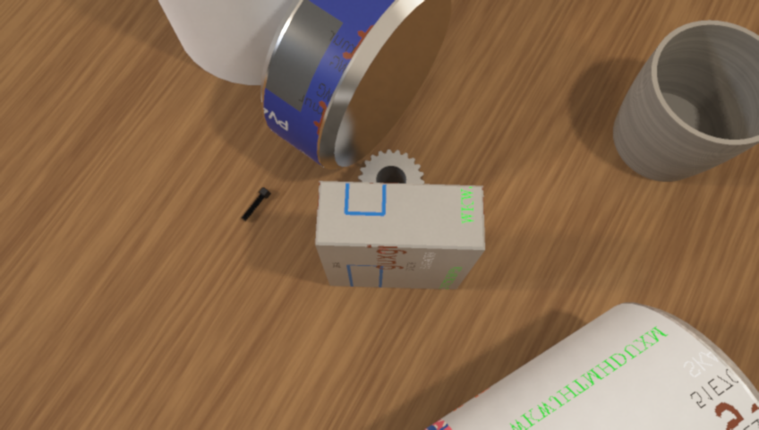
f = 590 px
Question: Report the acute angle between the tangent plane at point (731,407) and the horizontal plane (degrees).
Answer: 1

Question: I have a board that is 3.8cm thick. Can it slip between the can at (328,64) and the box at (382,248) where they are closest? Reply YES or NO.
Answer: NO

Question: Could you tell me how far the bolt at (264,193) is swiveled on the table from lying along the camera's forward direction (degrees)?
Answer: 32

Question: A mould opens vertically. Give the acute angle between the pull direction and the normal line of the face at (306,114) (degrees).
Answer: 61

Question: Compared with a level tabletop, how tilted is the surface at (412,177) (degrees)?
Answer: 0

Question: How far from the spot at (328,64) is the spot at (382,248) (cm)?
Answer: 6.3

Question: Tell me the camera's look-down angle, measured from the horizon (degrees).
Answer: 72

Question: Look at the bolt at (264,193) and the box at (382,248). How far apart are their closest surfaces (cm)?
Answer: 3.3

